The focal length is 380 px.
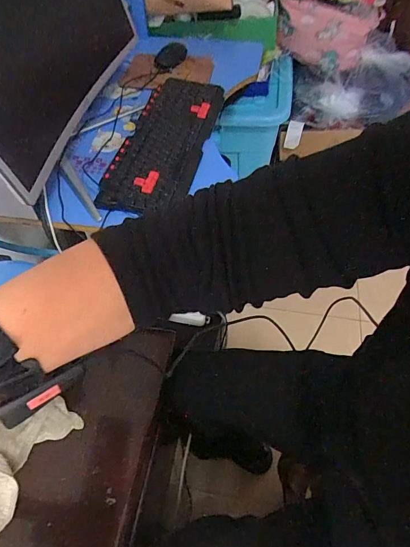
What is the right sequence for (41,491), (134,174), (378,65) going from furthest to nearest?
(378,65) > (134,174) > (41,491)

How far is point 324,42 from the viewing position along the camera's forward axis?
1372mm

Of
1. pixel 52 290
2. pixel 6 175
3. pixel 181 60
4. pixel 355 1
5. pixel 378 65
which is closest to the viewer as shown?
pixel 52 290

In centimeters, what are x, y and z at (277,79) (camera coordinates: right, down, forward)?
(23.7, -63.1, 124.9)

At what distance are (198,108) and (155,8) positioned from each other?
419 millimetres

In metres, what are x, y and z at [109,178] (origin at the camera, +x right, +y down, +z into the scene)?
(-0.170, -0.170, 0.687)

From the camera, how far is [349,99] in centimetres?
145.2

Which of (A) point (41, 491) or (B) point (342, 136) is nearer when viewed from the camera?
(A) point (41, 491)

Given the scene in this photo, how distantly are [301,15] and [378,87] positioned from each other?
38.8 cm

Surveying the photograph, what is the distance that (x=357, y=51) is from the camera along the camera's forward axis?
1.434 meters

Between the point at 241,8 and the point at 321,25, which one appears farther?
the point at 321,25

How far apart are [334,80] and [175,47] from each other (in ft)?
2.403

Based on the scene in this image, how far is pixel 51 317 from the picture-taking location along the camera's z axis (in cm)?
24.0

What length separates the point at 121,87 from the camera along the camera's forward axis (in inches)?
35.86

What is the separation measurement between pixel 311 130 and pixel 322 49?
0.896 feet

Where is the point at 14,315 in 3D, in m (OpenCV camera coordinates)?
(-0.118, 0.026, 0.238)

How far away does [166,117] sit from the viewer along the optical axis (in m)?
0.813

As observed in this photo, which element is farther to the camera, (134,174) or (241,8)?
(241,8)

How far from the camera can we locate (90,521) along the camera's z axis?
56.8 cm

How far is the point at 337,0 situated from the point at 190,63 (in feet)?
2.430

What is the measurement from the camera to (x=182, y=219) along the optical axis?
300mm

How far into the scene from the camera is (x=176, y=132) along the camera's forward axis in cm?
78.3

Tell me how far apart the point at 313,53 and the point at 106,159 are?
3.381 ft
